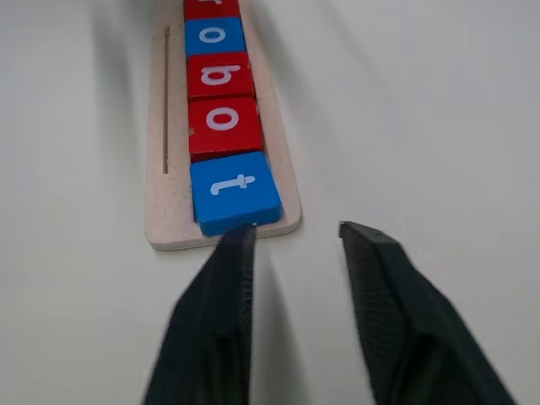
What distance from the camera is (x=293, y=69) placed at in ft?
0.558

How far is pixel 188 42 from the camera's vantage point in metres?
0.159

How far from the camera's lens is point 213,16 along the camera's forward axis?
0.561 feet

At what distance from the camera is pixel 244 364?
7.1 centimetres

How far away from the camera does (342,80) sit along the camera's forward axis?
0.547ft

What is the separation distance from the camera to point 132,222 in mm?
127

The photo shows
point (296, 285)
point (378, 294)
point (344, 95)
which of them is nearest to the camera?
point (378, 294)

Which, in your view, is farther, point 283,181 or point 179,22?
point 179,22

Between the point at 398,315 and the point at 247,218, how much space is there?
6.3cm

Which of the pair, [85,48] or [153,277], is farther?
[85,48]

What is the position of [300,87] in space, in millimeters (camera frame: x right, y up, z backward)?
(17, 57, -164)

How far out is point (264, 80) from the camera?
0.162 m

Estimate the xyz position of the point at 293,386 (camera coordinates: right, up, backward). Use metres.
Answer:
(0.008, -0.055, -0.099)

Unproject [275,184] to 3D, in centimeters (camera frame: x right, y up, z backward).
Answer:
(0.4, 0.6, -11.9)

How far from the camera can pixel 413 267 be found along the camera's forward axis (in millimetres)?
72

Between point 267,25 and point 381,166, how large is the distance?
10.9 cm

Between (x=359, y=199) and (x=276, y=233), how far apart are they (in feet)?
0.123

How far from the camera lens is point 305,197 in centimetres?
13.4

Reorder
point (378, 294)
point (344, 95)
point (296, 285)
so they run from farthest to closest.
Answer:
point (344, 95), point (296, 285), point (378, 294)

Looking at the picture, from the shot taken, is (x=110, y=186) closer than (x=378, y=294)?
No

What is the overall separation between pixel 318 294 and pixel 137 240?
0.068m

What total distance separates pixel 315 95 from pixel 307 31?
1.99 inches

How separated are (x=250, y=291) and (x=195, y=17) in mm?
151
